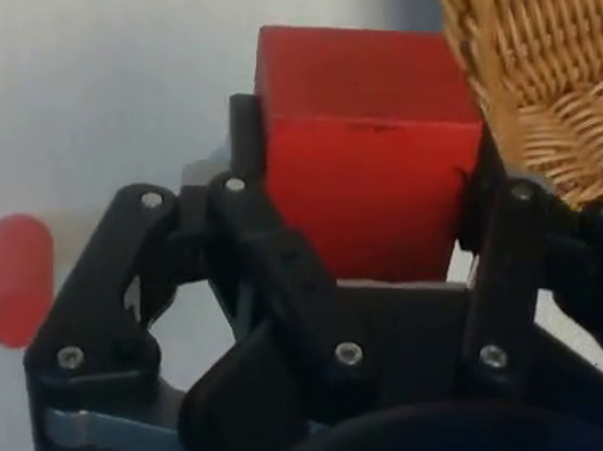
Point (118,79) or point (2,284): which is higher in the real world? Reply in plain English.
Of point (118,79) and point (2,284), point (2,284) is higher.

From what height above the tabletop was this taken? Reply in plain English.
The lens's height over the tabletop is 15 in.

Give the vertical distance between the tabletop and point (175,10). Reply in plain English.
Point (175,10) is 0 in above the tabletop.

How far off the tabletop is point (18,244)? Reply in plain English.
Point (18,244) is 1 in above the tabletop.

